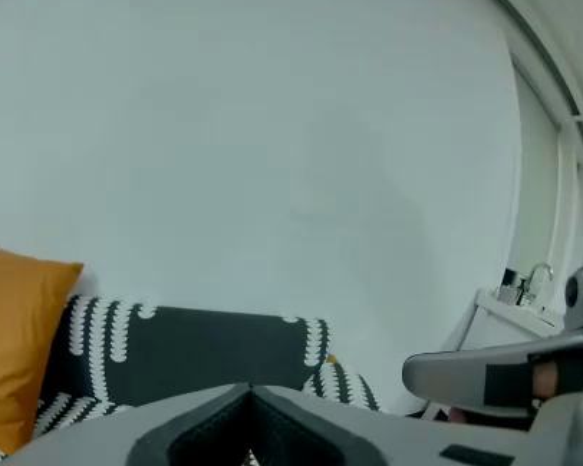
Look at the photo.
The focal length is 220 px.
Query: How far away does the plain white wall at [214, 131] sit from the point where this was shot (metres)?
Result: Maybe 0.526 m.
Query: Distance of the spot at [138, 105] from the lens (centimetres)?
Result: Around 45.5 cm.
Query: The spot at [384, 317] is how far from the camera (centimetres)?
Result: It's about 73.2 cm away.
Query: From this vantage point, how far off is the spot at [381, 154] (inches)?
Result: About 26.6 in.
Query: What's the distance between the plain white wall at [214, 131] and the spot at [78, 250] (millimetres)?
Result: My estimate is 495 mm.
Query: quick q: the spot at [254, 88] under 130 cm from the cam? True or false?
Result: True
